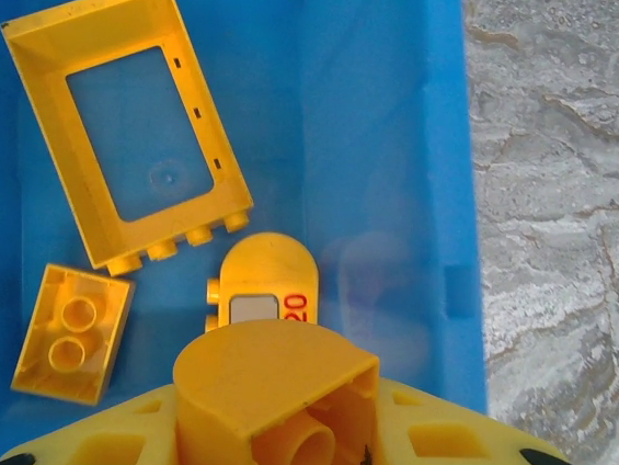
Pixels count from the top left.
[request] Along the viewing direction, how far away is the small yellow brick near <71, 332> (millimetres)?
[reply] ~164 millimetres.
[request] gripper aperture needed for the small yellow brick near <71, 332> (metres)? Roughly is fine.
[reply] ~0.03 metres.
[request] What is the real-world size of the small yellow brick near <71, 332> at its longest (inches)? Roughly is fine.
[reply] ~2 inches.
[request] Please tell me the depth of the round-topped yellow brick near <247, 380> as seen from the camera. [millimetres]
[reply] ~71 millimetres.
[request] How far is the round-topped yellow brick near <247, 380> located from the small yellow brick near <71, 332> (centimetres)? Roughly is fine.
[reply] ~12 centimetres.
